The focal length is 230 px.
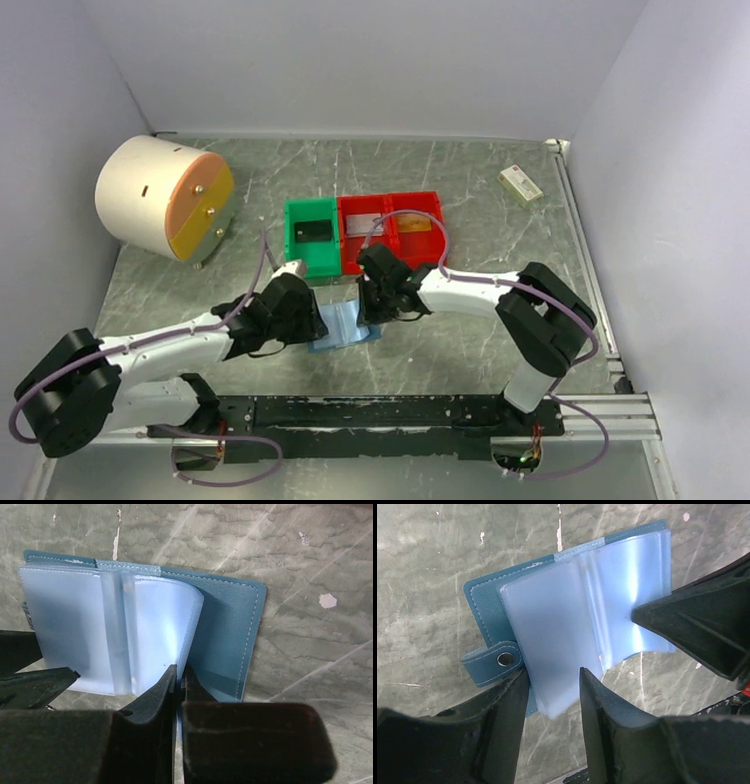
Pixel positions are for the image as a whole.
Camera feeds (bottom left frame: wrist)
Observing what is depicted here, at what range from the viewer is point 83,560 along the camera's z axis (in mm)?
148

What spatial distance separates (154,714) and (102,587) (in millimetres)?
98

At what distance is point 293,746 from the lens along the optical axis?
1.18 inches

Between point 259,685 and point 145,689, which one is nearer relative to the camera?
point 259,685

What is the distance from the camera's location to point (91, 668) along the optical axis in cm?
16.6

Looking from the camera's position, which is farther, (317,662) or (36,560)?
(36,560)

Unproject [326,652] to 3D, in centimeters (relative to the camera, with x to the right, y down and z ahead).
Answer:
(6.9, 0.5, 11.5)

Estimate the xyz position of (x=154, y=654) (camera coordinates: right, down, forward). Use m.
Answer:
(-0.024, 0.008, 0.154)

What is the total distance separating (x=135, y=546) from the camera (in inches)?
5.13

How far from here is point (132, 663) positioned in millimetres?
164

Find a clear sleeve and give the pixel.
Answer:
[160, 629]

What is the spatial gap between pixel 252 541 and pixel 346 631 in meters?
0.062

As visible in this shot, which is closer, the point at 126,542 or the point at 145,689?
the point at 126,542

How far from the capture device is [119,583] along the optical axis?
13.8cm

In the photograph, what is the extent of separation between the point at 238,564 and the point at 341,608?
0.052 m

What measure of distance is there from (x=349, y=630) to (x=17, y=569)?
231mm

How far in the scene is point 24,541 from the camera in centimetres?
16.3

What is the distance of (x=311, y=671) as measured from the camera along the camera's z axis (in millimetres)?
122
